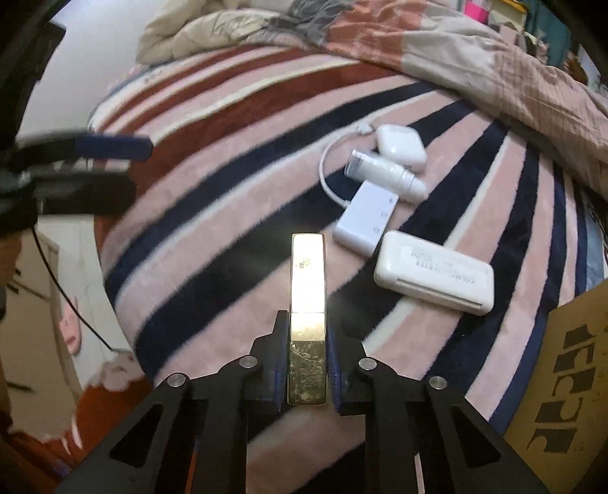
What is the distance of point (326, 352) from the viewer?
3.90 inches

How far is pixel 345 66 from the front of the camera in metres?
0.28

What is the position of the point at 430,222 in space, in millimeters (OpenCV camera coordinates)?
(93, -27, 151)

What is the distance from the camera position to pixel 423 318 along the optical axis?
123 millimetres

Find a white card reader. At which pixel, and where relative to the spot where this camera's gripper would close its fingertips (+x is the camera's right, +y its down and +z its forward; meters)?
(433, 273), offset (0.074, -0.028, -0.009)

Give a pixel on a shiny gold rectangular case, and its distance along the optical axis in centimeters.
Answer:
(308,289), 10.9 centimeters

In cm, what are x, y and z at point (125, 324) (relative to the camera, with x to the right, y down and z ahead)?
(-12.7, 4.6, 12.8)

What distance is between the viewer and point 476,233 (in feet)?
0.48

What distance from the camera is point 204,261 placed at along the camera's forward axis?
14.1 cm

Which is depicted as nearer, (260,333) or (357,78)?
(260,333)

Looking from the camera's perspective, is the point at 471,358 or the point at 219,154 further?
the point at 219,154

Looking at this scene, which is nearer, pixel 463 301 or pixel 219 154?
pixel 463 301

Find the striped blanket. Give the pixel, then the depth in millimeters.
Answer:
(213, 197), 163 millimeters

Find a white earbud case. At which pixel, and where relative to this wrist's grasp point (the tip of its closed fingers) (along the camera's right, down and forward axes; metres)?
(401, 146), offset (0.081, -0.130, 0.038)

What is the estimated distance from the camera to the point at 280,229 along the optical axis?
0.15 metres

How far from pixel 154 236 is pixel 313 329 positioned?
13.6cm

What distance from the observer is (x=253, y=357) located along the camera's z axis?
0.08m

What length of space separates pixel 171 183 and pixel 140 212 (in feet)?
0.12

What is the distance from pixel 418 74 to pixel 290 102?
0.25 meters

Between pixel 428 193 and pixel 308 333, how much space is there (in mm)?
143

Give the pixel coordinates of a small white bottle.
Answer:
(386, 174)

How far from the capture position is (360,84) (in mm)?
247

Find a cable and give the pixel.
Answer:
(367,216)
